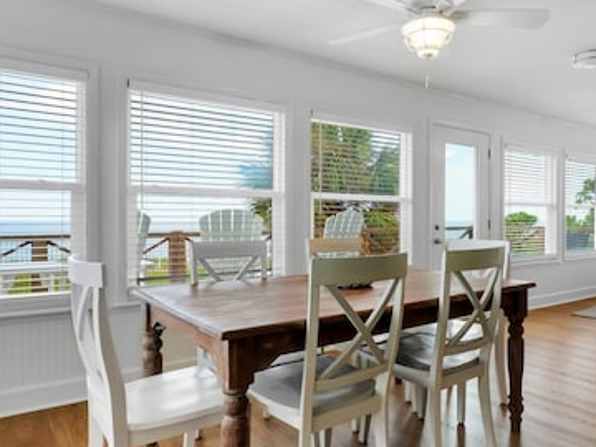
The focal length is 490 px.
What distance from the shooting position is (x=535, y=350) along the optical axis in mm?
3853

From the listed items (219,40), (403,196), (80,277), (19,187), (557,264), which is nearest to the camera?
(80,277)

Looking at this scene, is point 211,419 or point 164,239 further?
point 164,239

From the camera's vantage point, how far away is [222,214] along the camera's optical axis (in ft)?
12.0

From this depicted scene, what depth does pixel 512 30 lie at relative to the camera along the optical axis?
3288mm

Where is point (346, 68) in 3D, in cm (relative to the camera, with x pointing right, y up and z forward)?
(43, 133, 420)

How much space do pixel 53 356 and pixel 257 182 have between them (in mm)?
1745

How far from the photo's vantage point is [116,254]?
129 inches

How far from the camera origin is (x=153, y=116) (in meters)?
3.43

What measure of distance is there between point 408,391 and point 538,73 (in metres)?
3.10

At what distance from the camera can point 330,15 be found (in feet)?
10.4

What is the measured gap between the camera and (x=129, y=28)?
3311mm

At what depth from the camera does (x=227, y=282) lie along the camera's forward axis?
8.63 ft

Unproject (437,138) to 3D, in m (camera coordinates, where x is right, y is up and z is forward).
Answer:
(1.43, 0.86, 4.84)

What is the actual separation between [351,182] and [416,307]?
2.41m

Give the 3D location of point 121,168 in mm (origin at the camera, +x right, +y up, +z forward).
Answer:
(-1109, 353, 3296)

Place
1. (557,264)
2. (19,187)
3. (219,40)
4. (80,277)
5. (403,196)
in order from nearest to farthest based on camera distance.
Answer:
(80,277)
(19,187)
(219,40)
(403,196)
(557,264)

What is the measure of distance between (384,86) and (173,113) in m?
1.97

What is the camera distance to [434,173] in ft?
15.7

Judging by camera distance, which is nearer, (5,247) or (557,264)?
(5,247)

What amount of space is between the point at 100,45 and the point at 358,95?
2.06 meters

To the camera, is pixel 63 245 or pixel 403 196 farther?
pixel 403 196

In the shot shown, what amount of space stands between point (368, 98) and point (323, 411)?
3.24 m
